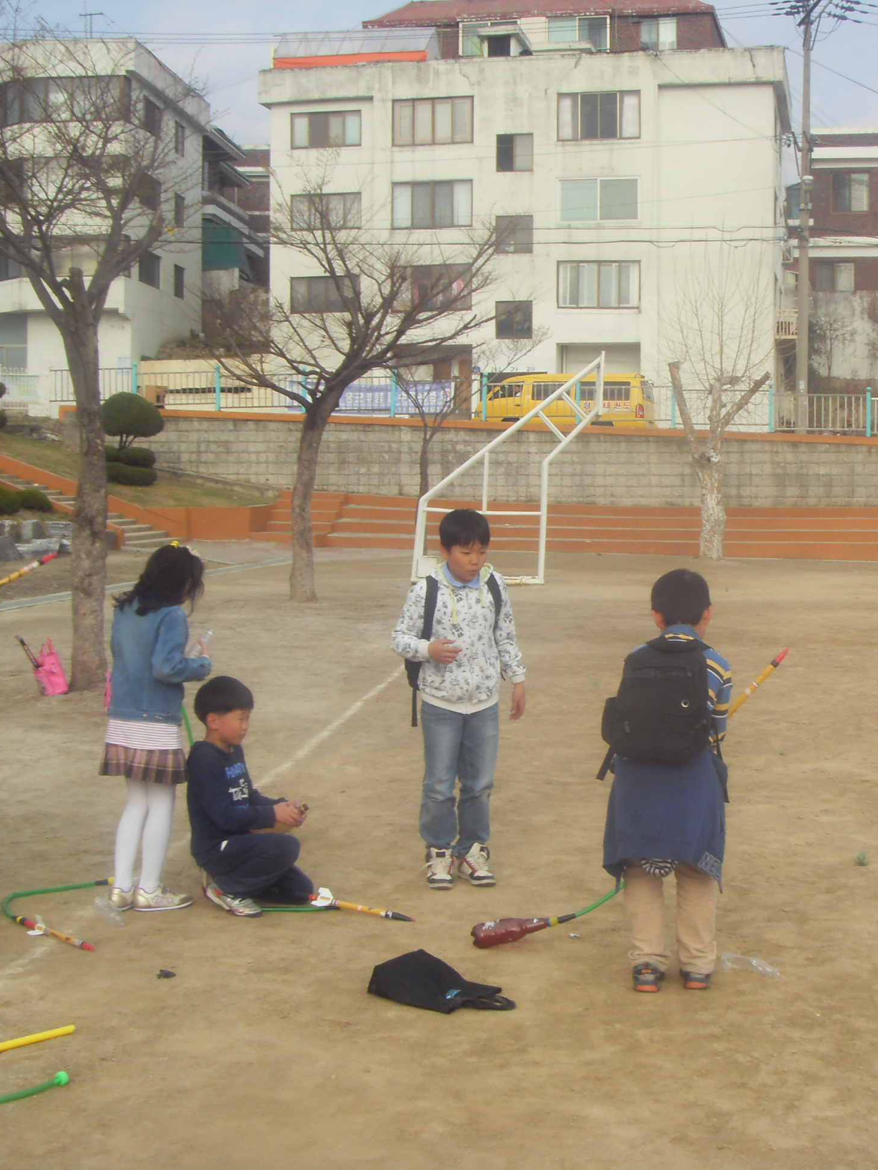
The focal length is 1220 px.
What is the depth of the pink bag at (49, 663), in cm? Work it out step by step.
Edges: (45, 641), (64, 694)
True span ~ 39.8 cm
Apparent span = sqrt((64 - 45)**2 + (694 - 641)**2) = 56 px
Distance = focal length * true span / apparent span = 1220 * 39.8 / 56 = 867.1 cm
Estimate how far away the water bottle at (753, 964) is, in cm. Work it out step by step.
Edges: (719, 961), (779, 970)
True span ~ 22.2 cm
Apparent span = sqrt((779 - 719)**2 + (970 - 961)**2) = 61 px
Distance = focal length * true span / apparent span = 1220 * 22.2 / 61 = 444.0 cm
